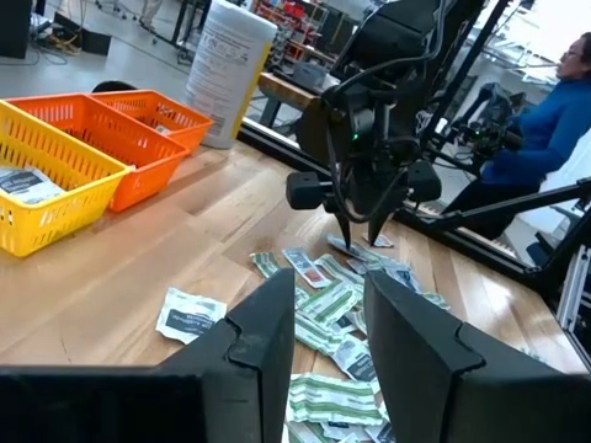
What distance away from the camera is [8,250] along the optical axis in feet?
0.97

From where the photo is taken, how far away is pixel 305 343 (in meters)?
0.35

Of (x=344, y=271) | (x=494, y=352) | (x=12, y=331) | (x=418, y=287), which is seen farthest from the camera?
(x=418, y=287)

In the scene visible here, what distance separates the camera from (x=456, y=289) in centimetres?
58.8

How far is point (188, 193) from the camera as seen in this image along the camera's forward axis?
499 mm

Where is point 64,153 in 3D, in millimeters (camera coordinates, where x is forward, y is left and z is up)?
(366, 213, 63)

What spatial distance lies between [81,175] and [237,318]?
353 millimetres

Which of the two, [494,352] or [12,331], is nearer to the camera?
[494,352]

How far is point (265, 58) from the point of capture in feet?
2.11

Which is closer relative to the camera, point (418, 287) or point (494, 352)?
point (494, 352)

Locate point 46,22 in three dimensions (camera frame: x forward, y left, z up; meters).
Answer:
(3.727, 2.341, 1.868)

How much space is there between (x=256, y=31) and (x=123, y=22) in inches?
224.34

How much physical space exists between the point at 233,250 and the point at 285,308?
35.5cm

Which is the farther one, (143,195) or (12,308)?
(143,195)

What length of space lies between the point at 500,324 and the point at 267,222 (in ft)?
1.15

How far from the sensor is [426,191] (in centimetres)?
49.3

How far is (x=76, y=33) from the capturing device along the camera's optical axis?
3.99 metres

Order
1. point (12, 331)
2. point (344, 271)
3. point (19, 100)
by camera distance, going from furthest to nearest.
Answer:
point (344, 271)
point (19, 100)
point (12, 331)

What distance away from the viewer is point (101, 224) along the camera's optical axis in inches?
14.75

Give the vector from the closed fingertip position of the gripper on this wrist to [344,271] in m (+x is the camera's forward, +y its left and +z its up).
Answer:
(0.374, -0.049, -0.040)

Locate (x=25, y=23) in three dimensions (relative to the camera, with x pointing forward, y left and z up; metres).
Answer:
(3.187, 2.171, 1.587)

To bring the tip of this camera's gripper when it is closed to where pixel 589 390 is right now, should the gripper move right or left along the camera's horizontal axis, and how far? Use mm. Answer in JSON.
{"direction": "right", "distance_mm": 16}

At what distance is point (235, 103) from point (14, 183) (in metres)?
0.39

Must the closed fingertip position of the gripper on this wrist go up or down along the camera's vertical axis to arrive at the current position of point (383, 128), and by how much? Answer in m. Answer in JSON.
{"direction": "up", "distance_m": 0.120}

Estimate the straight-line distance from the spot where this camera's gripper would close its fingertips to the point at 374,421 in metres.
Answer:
0.23

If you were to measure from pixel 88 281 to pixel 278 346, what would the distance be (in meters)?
0.28

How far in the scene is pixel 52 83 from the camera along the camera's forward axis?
3.09 meters
